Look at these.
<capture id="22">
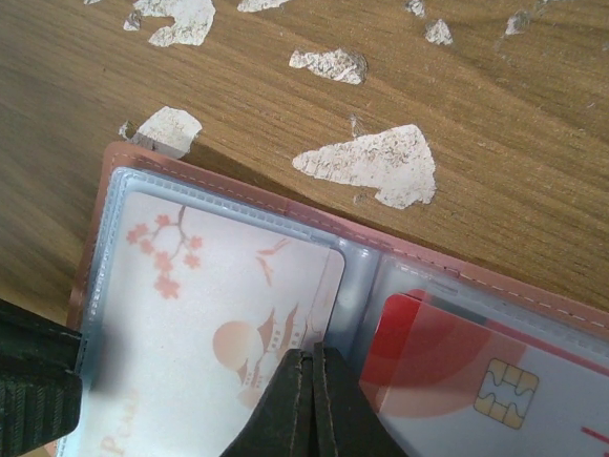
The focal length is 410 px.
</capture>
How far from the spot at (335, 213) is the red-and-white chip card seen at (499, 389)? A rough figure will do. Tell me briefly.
Estimated: 0.05 meters.
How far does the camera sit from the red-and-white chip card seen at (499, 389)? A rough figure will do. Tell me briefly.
It's 0.08 meters away.
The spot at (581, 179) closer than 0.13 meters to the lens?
yep
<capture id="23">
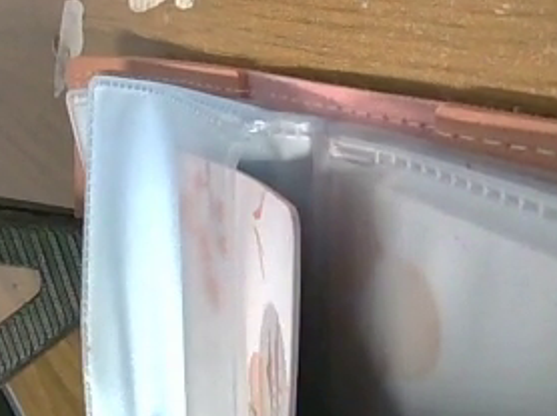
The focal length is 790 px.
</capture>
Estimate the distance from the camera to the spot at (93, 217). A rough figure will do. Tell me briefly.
I'd say 0.14 meters.
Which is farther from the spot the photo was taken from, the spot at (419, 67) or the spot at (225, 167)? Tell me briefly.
The spot at (225, 167), I'd say.
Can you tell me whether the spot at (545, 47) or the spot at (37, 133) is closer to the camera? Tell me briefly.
It's the spot at (545, 47).
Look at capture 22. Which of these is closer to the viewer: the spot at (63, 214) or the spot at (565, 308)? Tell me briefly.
The spot at (565, 308) is nearer the lens.
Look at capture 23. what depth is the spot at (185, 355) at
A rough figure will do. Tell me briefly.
That's 0.13 meters.
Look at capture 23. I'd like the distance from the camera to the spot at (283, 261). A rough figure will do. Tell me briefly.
I'd estimate 0.10 meters.
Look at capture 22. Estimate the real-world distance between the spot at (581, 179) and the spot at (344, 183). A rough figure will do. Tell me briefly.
It comes to 0.05 meters.
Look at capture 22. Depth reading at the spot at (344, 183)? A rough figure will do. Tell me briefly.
That's 0.10 meters.
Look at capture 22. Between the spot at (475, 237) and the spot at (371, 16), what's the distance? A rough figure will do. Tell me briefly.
Somewhere around 0.05 meters.
